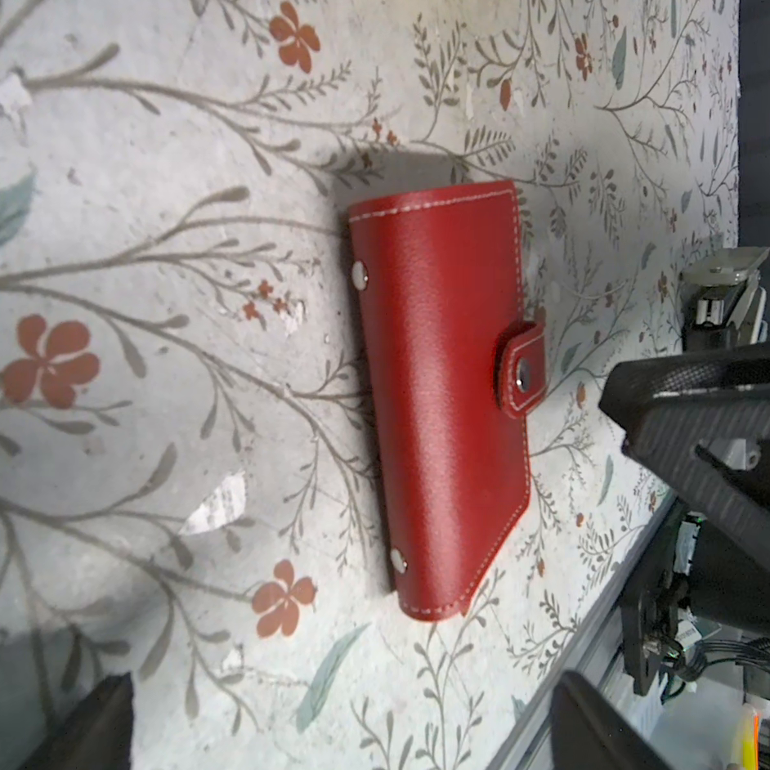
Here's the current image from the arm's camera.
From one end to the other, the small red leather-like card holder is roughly 10 cm.
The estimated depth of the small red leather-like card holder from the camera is 14 cm.
